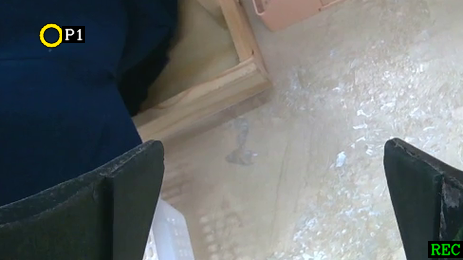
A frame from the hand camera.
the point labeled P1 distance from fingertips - 18.4 cm
